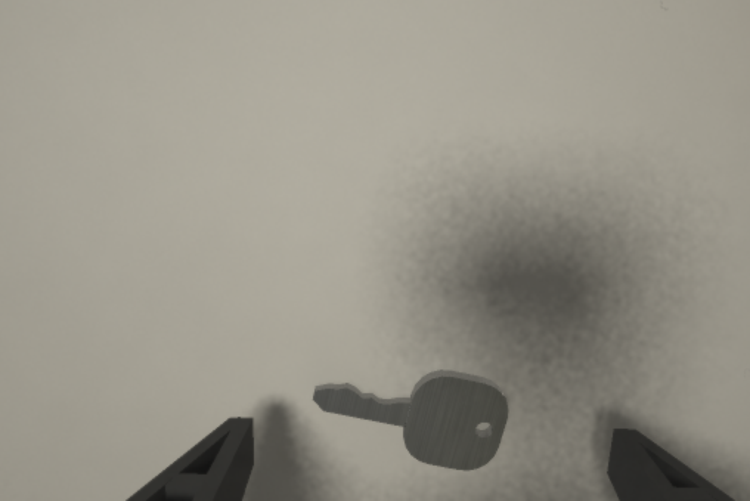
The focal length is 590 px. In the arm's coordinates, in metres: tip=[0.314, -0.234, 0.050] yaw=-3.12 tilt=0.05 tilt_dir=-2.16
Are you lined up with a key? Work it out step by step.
Key: pixel (433, 416)
Going straight down, the gripper lands at: (426, 402)
Offset right in the image ≈ 0.001 m
Offset up in the image ≈ -0.003 m
Image right, in the arm's axes = (cos(yaw), sin(yaw)) = (cos(-3.12), sin(-3.12)) = (-1.000, -0.022)
Image up, in the arm's axes = (-sin(yaw), cos(yaw)) = (0.022, -1.000)
Move = offset right * image right + offset up * image up = 0.001 * (-1.000, -0.022) + (-0.003) * (0.022, -1.000) = (-0.001, 0.003) m
New position = tip + move = (0.314, -0.234) + (-0.001, 0.003) = (0.313, -0.231) m
Length of the move = sqrt((-0.001)^2 + 0.003^2) = 0.003 m
Lined up (within 0.02 m)? 0.003 < 0.02, so yes
